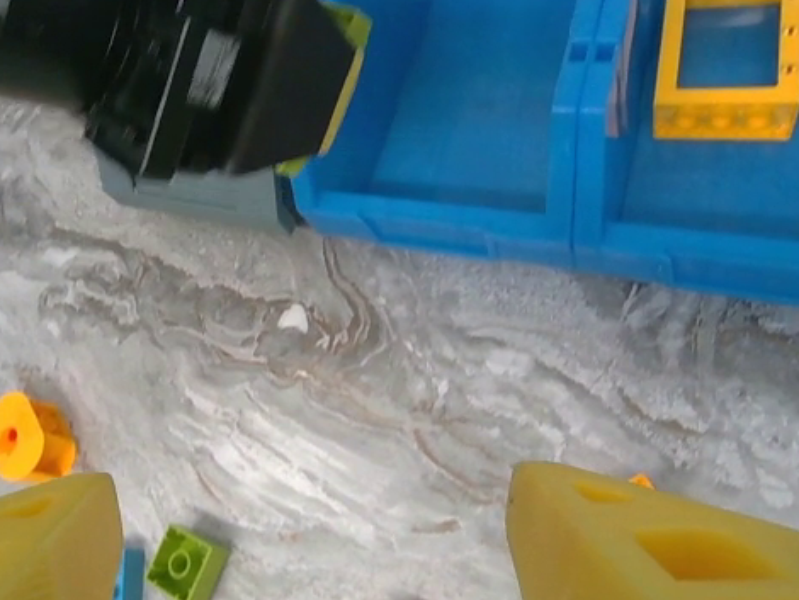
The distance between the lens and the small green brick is 35.0 cm.
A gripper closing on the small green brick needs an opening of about 3.7 cm.
